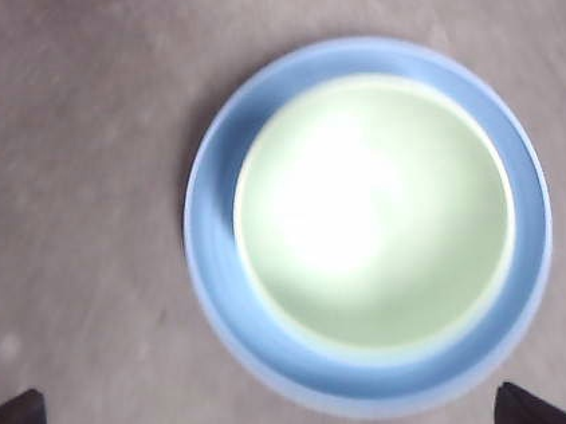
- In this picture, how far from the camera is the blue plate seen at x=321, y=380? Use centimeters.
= 33.1
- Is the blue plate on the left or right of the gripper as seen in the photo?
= right
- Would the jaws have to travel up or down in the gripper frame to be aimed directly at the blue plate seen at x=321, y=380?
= down
